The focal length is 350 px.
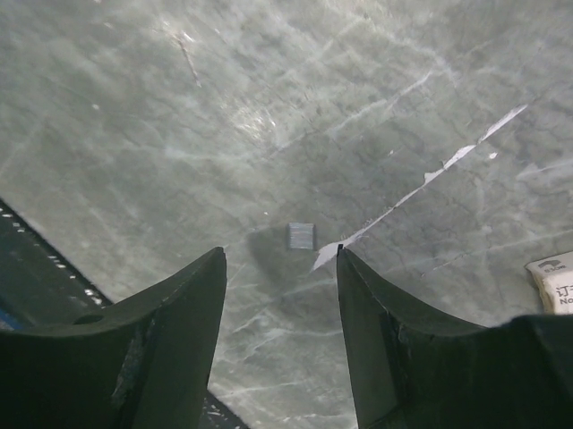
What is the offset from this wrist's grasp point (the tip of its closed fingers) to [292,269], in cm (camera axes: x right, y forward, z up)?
(0.5, 2.1, -0.9)

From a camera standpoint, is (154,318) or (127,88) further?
(127,88)

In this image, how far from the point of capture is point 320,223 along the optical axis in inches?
6.32

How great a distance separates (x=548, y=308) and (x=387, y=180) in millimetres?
85

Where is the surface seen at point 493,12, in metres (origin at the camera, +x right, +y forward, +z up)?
(0.071, 0.124, 0.071)

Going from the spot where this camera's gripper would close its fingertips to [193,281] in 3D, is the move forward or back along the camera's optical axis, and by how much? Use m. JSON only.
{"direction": "back", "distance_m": 0.046}

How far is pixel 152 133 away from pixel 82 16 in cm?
5.5

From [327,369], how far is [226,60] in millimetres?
159

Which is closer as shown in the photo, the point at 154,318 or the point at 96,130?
the point at 154,318

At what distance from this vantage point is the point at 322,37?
13.5 centimetres

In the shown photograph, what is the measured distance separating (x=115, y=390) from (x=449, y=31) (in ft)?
0.484

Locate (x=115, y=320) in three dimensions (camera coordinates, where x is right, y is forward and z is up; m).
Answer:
(-0.037, 0.074, -0.023)

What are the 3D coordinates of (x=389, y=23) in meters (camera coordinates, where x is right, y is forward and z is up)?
(0.036, 0.130, 0.071)

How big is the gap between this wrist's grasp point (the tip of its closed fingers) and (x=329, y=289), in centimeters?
3.7

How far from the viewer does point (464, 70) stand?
5.15 inches

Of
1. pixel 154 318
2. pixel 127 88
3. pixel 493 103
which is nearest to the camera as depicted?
pixel 154 318

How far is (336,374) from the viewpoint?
187mm

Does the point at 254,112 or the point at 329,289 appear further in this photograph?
the point at 329,289

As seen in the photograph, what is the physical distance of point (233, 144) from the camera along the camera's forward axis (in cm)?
15.5

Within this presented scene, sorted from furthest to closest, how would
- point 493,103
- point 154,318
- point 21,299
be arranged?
1. point 21,299
2. point 493,103
3. point 154,318

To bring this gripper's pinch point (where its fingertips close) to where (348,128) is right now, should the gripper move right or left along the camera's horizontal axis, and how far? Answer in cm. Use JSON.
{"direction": "right", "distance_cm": 2.8}

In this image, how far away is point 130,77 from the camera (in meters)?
0.153

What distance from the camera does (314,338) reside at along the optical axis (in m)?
0.181

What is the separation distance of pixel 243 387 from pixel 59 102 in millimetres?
176

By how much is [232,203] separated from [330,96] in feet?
0.214

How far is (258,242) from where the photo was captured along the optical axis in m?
0.169

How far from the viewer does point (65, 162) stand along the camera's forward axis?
17.3 centimetres
